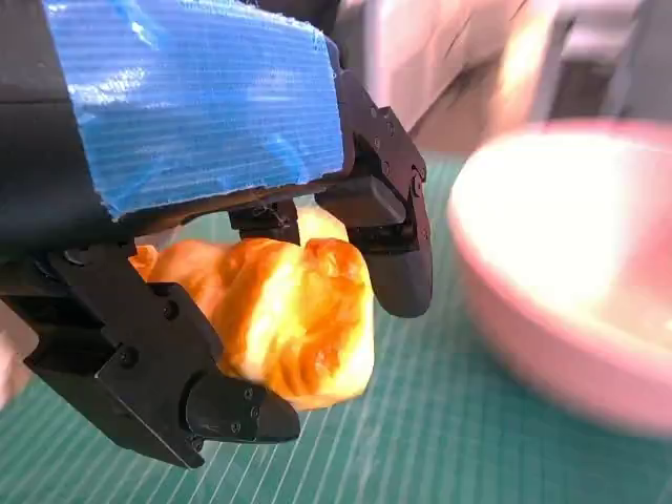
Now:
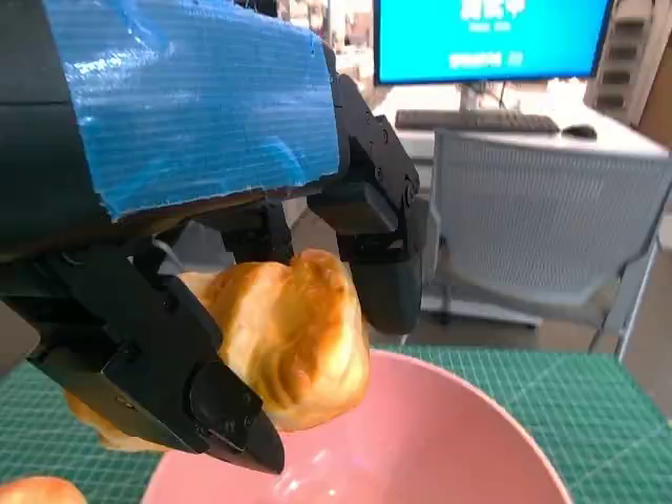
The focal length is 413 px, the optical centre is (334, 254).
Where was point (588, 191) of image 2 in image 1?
out of view
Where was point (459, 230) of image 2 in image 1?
[649, 99]
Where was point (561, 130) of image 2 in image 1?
out of view
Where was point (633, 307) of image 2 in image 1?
out of view
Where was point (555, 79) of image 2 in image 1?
out of view
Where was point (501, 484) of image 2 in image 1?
out of view
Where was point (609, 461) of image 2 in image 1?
out of view
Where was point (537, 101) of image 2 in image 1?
out of view
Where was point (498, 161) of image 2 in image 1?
out of view
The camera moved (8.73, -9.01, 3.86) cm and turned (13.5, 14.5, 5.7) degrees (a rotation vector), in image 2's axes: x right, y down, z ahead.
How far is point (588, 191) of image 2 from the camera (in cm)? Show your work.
Match in image 1: out of view, so can't triangulate
Estimated depth ≈ 81.0 cm
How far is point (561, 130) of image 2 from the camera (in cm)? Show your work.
Match in image 1: out of view, so can't triangulate
Estimated depth ≈ 103.1 cm
